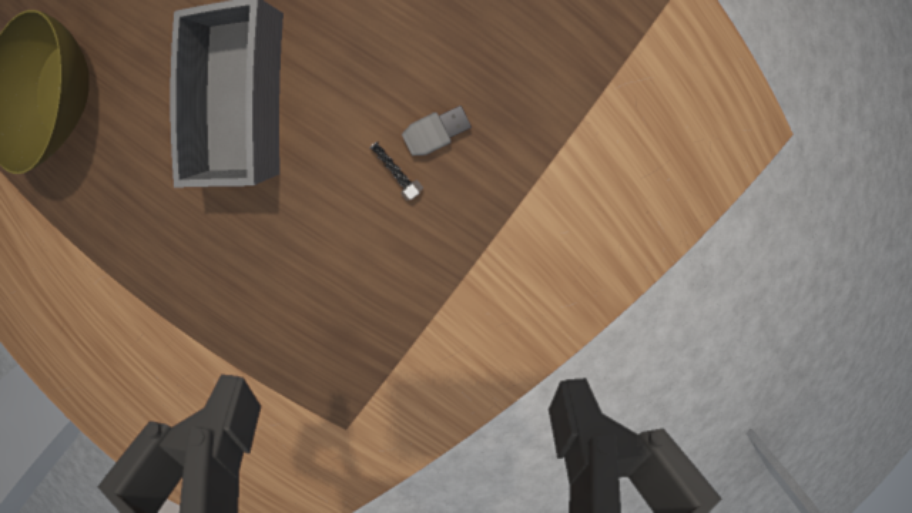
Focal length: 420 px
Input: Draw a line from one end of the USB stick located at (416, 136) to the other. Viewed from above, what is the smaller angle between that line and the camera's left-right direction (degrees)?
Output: 25
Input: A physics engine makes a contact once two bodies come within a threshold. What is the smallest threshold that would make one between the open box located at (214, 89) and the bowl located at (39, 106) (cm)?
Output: 7
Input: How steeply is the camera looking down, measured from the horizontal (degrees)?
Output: 71
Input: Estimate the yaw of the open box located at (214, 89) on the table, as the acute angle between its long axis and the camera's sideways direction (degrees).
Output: 87
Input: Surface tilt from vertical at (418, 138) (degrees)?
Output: 83
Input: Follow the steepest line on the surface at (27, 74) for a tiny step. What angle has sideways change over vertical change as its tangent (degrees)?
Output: 34
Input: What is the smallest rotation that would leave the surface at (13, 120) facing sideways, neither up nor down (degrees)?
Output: 27
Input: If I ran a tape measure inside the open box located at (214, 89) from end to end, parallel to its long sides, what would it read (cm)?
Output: 8
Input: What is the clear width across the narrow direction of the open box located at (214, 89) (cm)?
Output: 4
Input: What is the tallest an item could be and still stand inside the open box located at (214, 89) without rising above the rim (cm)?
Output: 3
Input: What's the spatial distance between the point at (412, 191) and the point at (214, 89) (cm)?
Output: 12
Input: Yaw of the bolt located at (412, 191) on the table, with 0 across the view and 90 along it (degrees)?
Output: 52
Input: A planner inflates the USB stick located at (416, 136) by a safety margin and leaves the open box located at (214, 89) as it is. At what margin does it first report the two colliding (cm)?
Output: 6
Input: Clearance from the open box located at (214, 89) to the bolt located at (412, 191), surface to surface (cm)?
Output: 5
